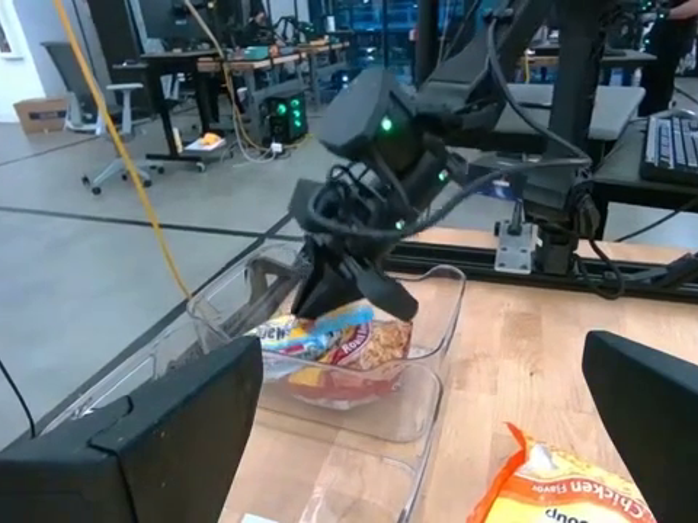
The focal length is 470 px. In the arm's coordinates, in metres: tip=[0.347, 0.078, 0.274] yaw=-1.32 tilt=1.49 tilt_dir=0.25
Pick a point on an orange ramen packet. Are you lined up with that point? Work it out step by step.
Orange ramen packet: at (548, 488)
Where the gripper would land if lowered vertically: below the picture
Gap right in the picture ≈ 0.106 m
Gap up in the picture ≈ 0.146 m
Picture right, in the arm's axes = (cos(yaw), sin(yaw)) = (cos(-1.32), sin(-1.32)) = (0.248, -0.969)
Picture up, in the arm's axes = (-sin(yaw), cos(yaw)) = (0.969, 0.248)
Move = gap right × picture right + gap up × picture up = 0.106 × (0.248, -0.969) + 0.146 × (0.969, 0.248) = (0.168, -0.067) m
Goal = tip + move = (0.347, 0.078) + (0.168, -0.067) = (0.515, 0.011) m
Length of the move = √(0.168² + (-0.067)²) = 0.181 m
Lined up (within 0.02 m)? 0.181 ≥ 0.02, so no
